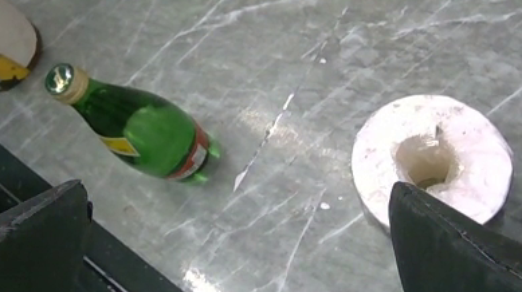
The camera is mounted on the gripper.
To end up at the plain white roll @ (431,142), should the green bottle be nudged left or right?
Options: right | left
right

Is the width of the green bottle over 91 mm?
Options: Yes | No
No

